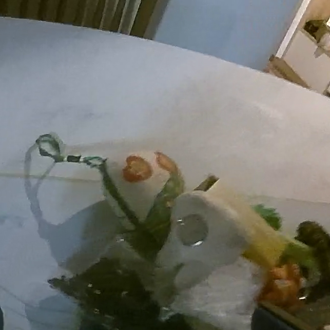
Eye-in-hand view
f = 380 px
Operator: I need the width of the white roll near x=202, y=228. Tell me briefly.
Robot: About 5.5 centimeters across.
